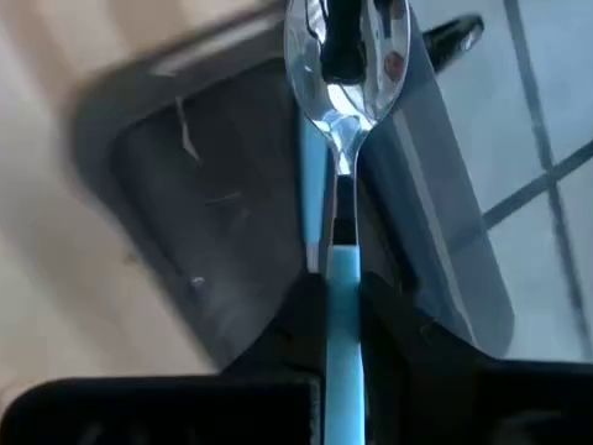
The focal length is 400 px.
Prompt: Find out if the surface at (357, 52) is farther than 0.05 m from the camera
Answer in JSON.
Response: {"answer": true}

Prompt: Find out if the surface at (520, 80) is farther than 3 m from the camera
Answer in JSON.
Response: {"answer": false}

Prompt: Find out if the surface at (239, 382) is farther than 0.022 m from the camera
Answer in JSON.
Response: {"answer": true}

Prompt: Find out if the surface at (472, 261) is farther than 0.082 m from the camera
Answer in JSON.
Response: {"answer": true}

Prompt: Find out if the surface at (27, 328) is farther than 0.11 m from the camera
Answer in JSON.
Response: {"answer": true}

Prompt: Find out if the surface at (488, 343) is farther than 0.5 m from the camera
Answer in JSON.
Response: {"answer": false}

